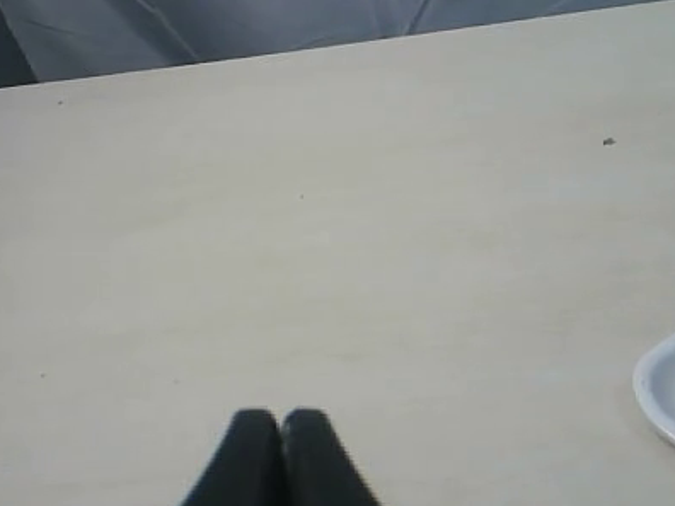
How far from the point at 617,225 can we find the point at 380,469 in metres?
0.199

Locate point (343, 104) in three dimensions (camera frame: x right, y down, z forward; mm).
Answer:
(4, -105, 592)

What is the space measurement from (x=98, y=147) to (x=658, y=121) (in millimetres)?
363

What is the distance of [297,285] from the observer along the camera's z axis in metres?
0.424

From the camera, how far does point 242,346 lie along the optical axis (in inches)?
15.36

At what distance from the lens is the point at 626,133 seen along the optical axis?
522 mm

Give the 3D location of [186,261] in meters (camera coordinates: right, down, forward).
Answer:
(-0.082, 0.005, 0.450)

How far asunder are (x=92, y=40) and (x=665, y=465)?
0.777 m

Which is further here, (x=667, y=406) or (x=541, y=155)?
(x=541, y=155)

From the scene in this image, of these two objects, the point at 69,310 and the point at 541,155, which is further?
the point at 541,155

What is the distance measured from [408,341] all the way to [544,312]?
6.4 centimetres

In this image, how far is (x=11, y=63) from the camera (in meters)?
0.956

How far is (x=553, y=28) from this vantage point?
2.198ft

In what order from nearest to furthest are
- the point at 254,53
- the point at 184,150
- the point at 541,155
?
the point at 541,155 → the point at 184,150 → the point at 254,53

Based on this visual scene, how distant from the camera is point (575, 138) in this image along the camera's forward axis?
20.60 inches

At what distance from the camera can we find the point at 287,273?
433mm

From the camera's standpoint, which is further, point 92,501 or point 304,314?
point 304,314

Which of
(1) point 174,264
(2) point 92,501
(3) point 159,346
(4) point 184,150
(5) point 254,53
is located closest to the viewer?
(2) point 92,501

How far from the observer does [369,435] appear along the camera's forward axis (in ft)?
1.119

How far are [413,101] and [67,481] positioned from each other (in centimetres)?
35.8

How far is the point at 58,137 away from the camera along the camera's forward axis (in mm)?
588

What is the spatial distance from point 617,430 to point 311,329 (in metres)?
0.138

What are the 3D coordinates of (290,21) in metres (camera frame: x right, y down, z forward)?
(-0.047, -0.233, 0.842)
